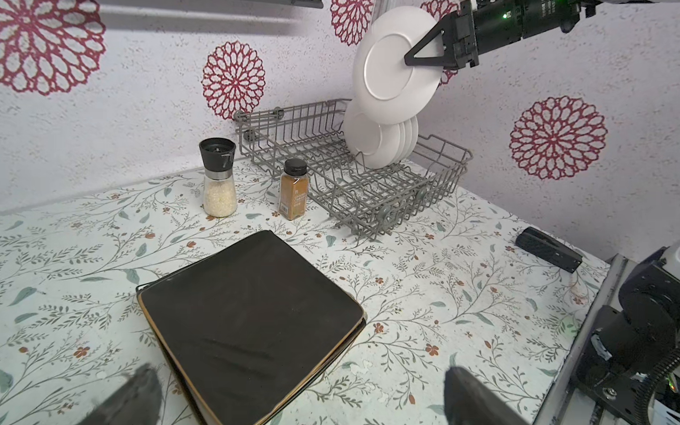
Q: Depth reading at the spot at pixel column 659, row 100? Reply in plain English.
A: 61.5cm.
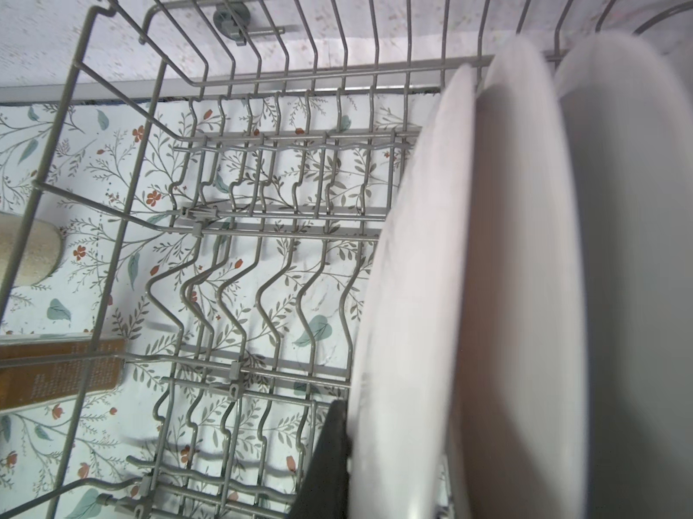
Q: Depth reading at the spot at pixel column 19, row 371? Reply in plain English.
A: 19.4cm.
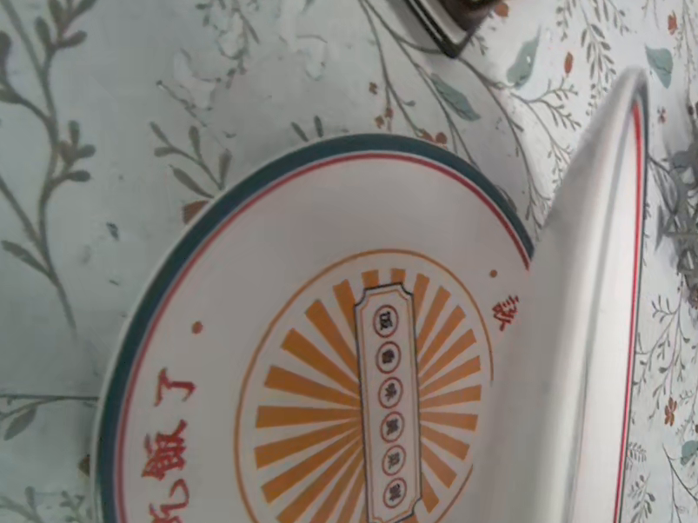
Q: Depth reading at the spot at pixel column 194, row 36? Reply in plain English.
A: 18.1cm.
